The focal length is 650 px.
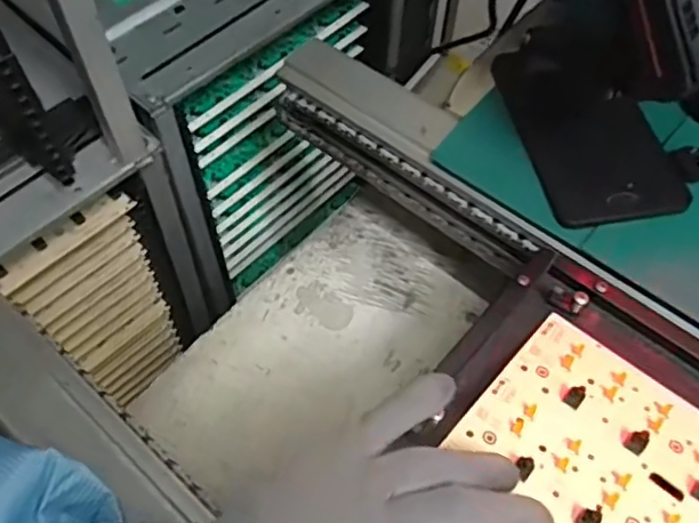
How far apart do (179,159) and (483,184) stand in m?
0.278

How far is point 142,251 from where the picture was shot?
1.895 ft

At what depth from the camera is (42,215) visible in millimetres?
430

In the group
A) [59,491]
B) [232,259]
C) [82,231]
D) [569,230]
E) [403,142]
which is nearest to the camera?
[59,491]

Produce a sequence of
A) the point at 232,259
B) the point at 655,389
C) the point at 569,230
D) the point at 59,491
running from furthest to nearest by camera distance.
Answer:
the point at 232,259 → the point at 569,230 → the point at 655,389 → the point at 59,491

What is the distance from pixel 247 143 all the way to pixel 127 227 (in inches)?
7.15

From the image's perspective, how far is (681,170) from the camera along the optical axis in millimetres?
407

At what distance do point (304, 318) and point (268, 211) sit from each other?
0.958 ft

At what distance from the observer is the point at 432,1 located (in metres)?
1.245

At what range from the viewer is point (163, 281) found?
60.9 cm

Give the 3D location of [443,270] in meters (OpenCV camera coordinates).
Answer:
(0.074, 0.007, 0.515)

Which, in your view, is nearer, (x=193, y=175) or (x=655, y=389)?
(x=655, y=389)

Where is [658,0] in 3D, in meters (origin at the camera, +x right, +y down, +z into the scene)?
(0.129, -0.110, 0.280)

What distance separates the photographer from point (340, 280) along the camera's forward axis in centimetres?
50.8

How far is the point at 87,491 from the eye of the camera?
0.289 metres

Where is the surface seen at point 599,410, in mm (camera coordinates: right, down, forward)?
(128, 76, 340)

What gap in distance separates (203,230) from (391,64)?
0.271m

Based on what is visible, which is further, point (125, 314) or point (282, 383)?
point (125, 314)

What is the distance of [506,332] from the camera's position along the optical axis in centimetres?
36.7

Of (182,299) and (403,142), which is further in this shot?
(182,299)

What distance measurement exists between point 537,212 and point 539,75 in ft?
0.341

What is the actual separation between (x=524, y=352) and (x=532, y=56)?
0.210 metres

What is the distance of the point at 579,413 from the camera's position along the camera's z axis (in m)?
0.337
